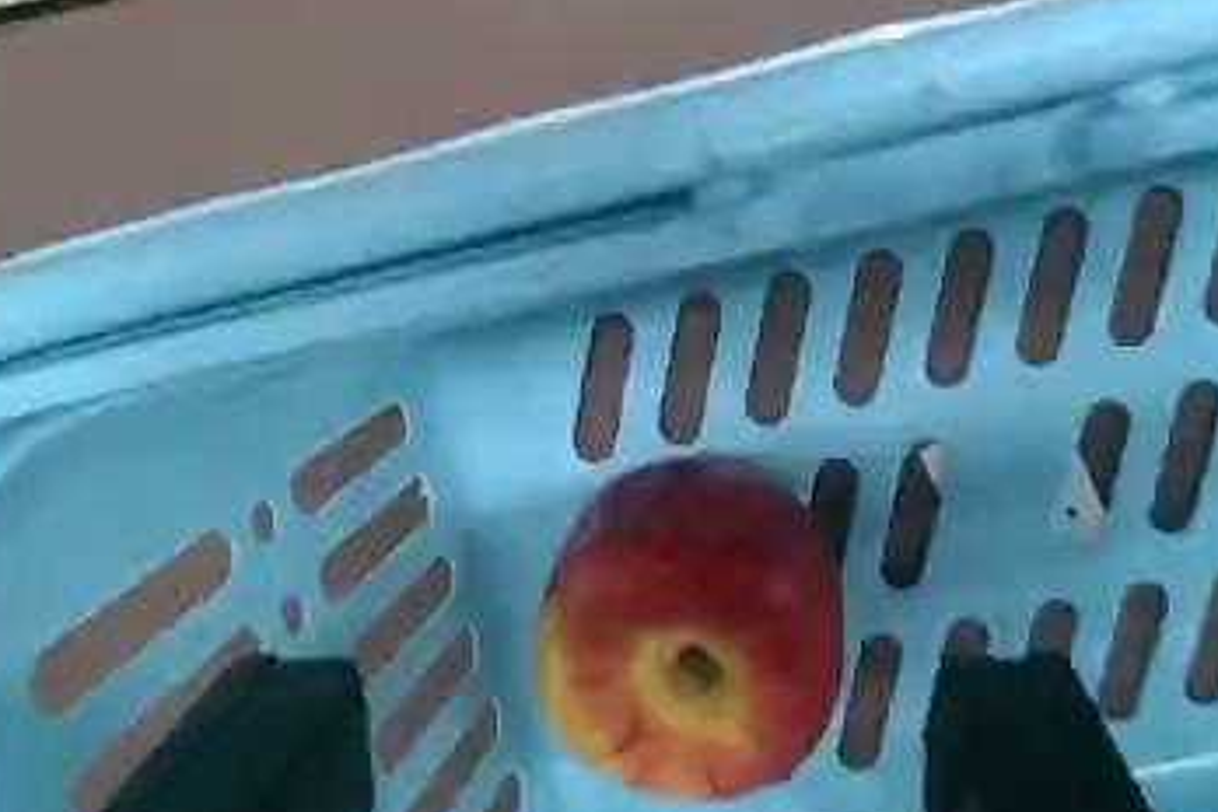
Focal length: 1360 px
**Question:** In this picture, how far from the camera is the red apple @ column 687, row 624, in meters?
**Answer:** Approximately 0.272 m.

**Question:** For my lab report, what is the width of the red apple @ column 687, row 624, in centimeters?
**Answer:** Approximately 6.2 cm.

